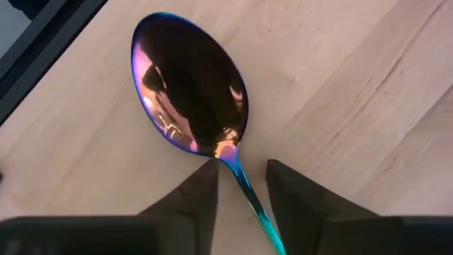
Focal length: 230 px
For alignment with the spoon located at column 187, row 80, would you move the gripper left or right? Answer: left
Measure how far the spoon located at column 187, row 80 sits above or below the gripper's centerline in the wrist view. In centimetres, please. Round it. Say it as you would aloud. Answer: up by four centimetres
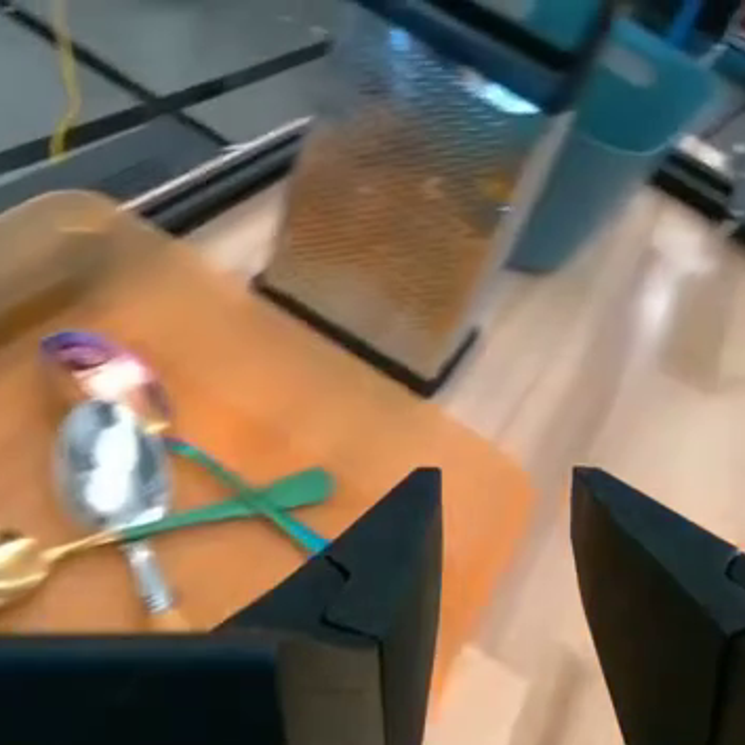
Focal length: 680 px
For alignment with the silver spoon located at column 112, row 474, would you move the gripper left or right? Answer: left
